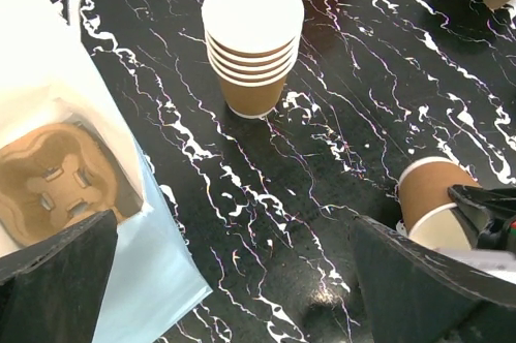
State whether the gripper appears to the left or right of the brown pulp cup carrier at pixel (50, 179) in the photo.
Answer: right
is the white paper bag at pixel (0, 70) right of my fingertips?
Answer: no
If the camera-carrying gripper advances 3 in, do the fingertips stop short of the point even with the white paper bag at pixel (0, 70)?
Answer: yes
